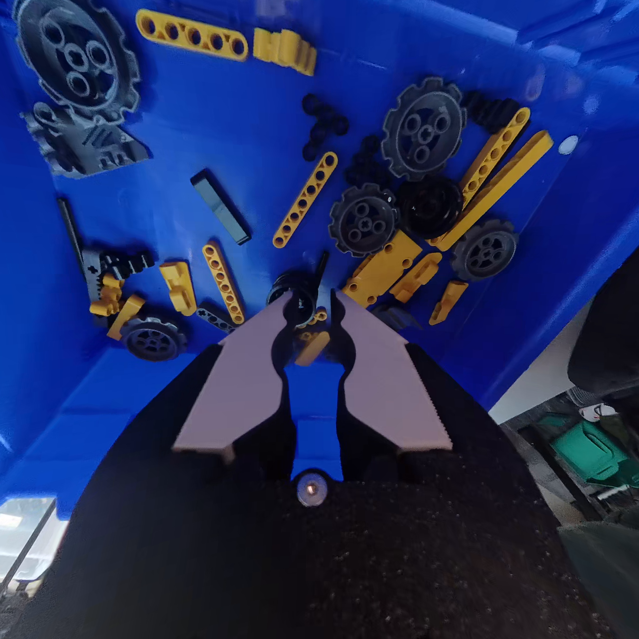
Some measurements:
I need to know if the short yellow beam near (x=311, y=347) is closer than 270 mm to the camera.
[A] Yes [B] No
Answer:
[A] Yes
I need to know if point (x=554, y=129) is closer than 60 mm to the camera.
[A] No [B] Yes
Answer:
[A] No
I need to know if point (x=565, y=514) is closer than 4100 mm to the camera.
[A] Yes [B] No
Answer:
[A] Yes
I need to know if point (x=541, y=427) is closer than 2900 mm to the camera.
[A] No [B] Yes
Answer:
[B] Yes
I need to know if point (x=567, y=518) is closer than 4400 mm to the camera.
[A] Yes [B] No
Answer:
[A] Yes
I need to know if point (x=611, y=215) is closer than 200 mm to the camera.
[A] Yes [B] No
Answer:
[A] Yes
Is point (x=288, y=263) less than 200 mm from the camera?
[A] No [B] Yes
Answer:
[B] Yes
